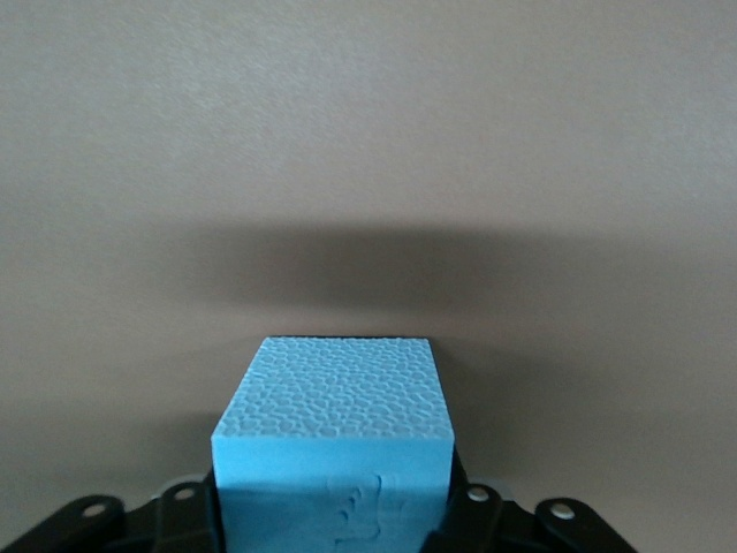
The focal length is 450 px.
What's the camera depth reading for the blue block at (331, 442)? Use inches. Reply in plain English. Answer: I'd say 4.2 in.
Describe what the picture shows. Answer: A light blue block with a bumpy, textured top sits between the black jaws of a gripper, above a plain greyish surface with soft shadows.
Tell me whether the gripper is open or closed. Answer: Closed around a block
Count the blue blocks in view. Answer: One
